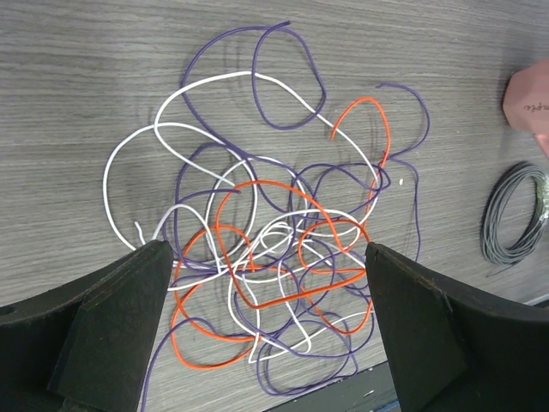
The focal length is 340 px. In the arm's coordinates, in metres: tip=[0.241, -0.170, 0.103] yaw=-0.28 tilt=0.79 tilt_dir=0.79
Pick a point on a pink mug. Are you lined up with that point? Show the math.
Pink mug: at (527, 94)
Going straight down, the gripper lands at: (210, 211)
Gap right in the image ~ 0.294 m
Gap up in the image ~ 0.090 m
Image right, in the arm's axes = (cos(yaw), sin(yaw)) = (cos(-0.28), sin(-0.28)) = (0.961, -0.276)
Image up, in the arm's axes = (-sin(yaw), cos(yaw)) = (0.276, 0.961)
Move = gap right * image right + gap up * image up = 0.294 * (0.961, -0.276) + 0.090 * (0.276, 0.961) = (0.307, 0.005) m
Target = tip + move = (0.241, -0.170) + (0.307, 0.005) = (0.548, -0.165) m
Length of the move = sqrt(0.307**2 + 0.005**2) = 0.307 m
Lined up (within 0.02 m)? 0.307 >= 0.02, so no
